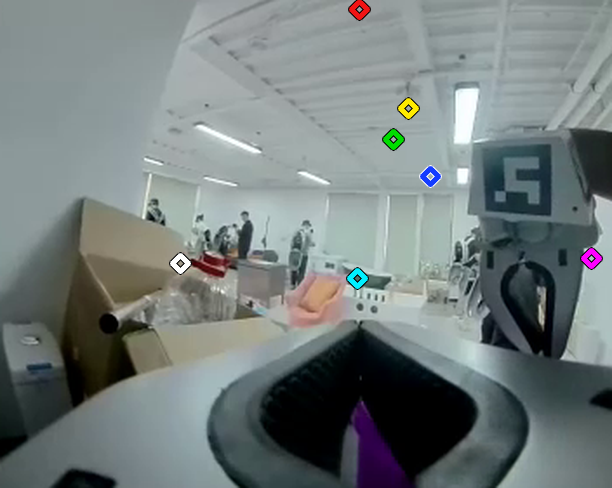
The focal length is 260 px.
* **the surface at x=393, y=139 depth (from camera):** 3.4m
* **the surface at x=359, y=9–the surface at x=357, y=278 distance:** 4.6m
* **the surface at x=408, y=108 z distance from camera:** 2.5m
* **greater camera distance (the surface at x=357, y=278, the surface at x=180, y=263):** the surface at x=357, y=278
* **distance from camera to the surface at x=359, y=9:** 1.3m
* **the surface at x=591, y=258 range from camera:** 1.7m
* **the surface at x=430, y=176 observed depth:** 4.4m
